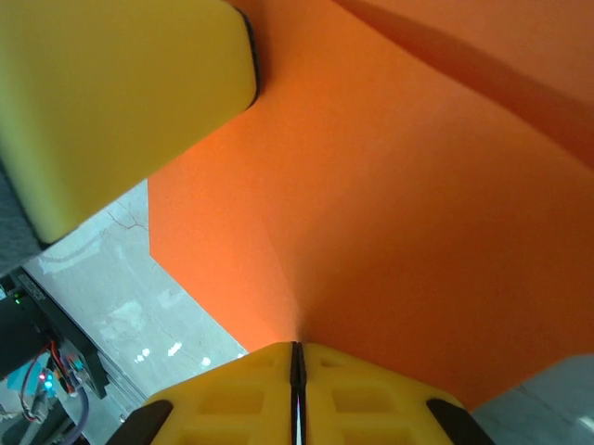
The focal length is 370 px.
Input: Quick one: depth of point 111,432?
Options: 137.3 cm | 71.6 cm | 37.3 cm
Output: 37.3 cm
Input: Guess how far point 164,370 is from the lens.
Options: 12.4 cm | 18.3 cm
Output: 18.3 cm
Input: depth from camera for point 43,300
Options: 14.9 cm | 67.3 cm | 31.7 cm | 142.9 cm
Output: 31.7 cm
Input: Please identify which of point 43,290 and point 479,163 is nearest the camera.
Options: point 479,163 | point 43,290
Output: point 479,163
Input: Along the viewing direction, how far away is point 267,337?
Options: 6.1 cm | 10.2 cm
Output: 10.2 cm
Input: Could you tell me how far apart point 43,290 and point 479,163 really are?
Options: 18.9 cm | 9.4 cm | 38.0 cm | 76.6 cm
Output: 38.0 cm
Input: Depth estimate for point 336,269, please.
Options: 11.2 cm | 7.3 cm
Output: 7.3 cm
